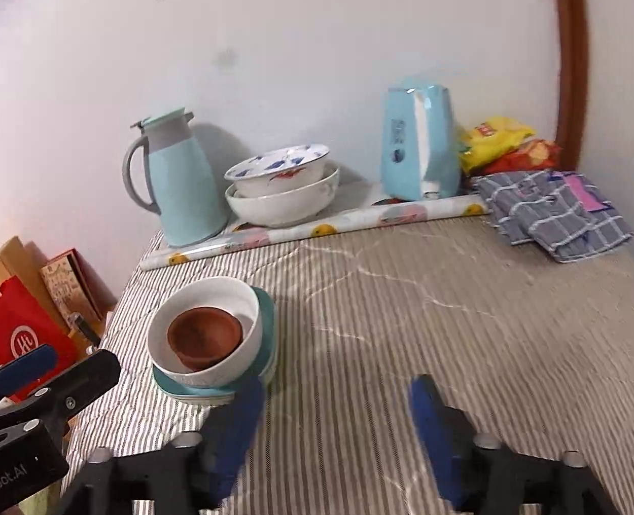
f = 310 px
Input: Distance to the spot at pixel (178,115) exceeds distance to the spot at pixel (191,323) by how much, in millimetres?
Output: 158
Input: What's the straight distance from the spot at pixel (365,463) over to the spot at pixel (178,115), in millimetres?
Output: 544
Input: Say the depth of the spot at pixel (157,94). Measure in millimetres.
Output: 494
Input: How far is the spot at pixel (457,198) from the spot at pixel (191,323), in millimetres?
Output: 425
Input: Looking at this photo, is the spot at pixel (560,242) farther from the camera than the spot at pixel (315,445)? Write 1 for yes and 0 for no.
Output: 1
